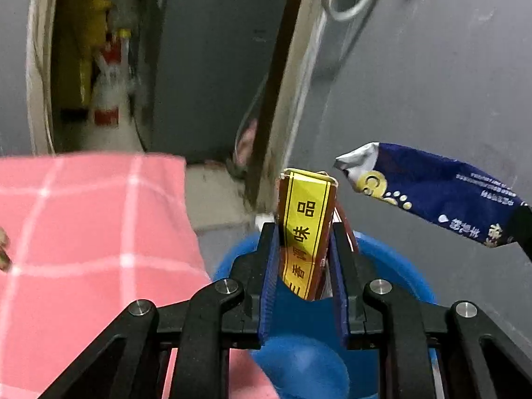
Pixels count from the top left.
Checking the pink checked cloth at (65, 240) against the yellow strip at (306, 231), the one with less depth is the yellow strip.
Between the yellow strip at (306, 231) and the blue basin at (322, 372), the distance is 0.479 meters.
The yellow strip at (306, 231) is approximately 0.019 meters in width.
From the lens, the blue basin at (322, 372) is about 0.421 meters away.
